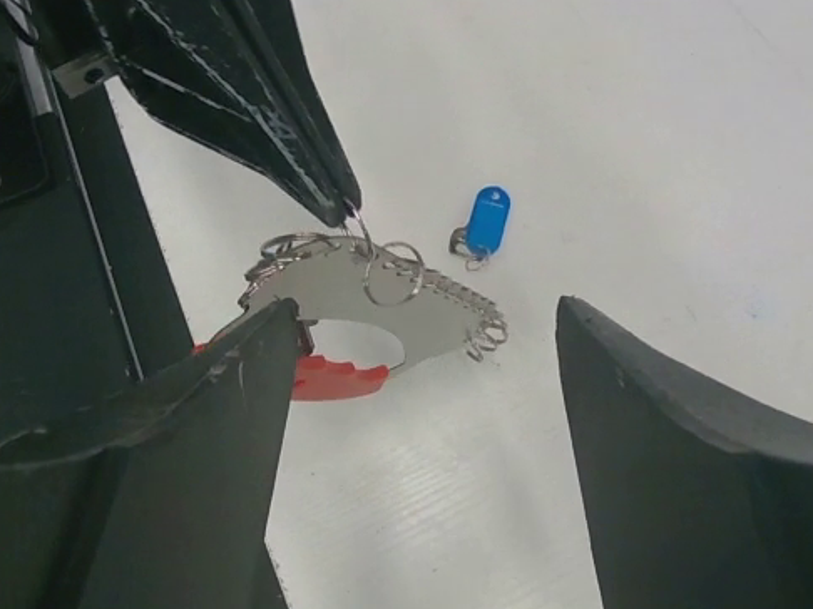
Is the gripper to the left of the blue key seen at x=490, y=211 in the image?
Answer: yep
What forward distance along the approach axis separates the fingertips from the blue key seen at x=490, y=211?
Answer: 188mm along the approach axis.
